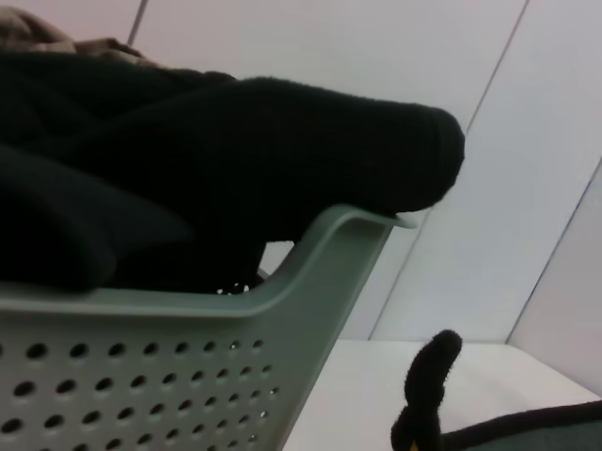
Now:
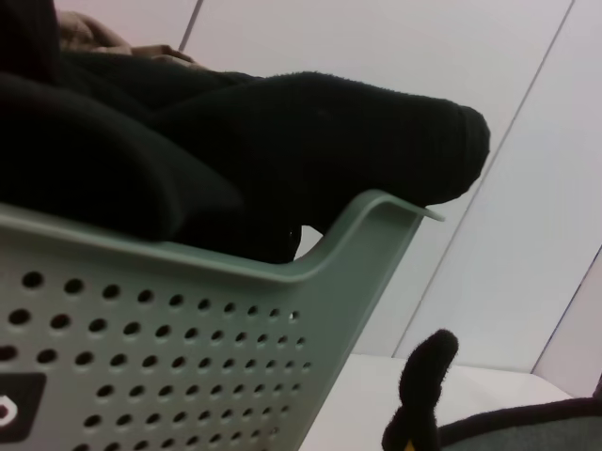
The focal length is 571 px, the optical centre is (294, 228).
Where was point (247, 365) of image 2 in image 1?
[207, 403]
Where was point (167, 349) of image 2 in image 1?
[111, 402]
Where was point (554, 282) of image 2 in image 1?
[527, 256]
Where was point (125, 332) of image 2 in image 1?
[58, 391]
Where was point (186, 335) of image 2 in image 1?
[132, 384]
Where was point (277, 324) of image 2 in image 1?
[239, 356]
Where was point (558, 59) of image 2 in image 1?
[528, 32]
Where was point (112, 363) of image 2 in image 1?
[46, 425]
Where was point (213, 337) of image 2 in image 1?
[164, 381]
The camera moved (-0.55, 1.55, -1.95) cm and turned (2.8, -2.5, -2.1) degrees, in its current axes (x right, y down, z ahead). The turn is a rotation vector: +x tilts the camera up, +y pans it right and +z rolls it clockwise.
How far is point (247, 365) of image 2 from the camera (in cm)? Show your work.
Match in image 1: (207, 403)
Lens distortion: small
Without the rotation = (207, 403) rotated by (-2.8, 2.5, 2.1) degrees = (224, 430)
Parallax in y = 430 - 365 = 65 px
Pixels from centre = 430 - 228 = 202 px
Depth = (focal length * move down - pixels from centre * move ahead) / parallax = (571 * 1.55 - 202 * (-1.95)) / 65 = (885.05 - (-393.9)) / 65 = 1278.95 / 65 = 19.7 cm
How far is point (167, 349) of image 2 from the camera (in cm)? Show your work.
Match in image 1: (111, 402)
Lens distortion: small
Without the rotation = (111, 402) rotated by (-2.8, 2.5, 2.1) degrees = (129, 424)
Parallax in y = 424 - 349 = 75 px
Pixels from centre = 424 - 228 = 196 px
Depth = (focal length * move down - pixels from centre * move ahead) / parallax = (571 * 1.55 - 196 * (-1.95)) / 75 = (885.05 - (-382.2)) / 75 = 1267.25 / 75 = 16.9 cm
